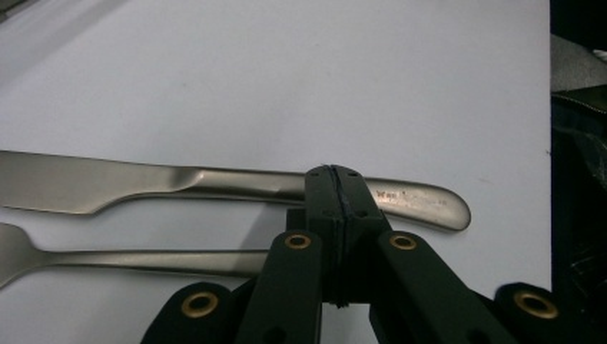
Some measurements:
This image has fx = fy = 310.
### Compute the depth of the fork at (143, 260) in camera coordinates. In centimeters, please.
Close to 10.1cm.

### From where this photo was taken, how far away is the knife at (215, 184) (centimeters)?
It's roughly 11.7cm from the lens.

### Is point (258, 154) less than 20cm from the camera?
Yes

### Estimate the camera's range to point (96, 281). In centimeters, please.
Depth: 9.8cm.

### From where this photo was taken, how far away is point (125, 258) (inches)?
Its depth is about 4.0in.

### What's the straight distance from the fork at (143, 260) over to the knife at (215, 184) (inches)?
Roughly 1.4in in a straight line.

